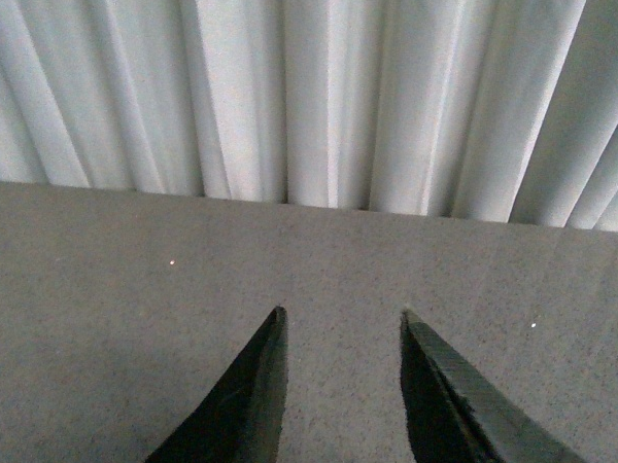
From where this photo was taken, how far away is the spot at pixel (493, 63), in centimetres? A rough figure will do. Depth: 50 cm.
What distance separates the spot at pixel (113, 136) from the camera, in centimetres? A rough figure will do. About 63 cm.
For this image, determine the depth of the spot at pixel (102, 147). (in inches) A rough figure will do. The spot at pixel (102, 147) sits about 26 in away.
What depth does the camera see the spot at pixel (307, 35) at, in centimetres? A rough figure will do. Looks like 49 cm.
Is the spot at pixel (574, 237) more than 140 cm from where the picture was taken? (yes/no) No.
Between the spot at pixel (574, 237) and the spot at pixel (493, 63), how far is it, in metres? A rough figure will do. About 0.29 m, straight-line.
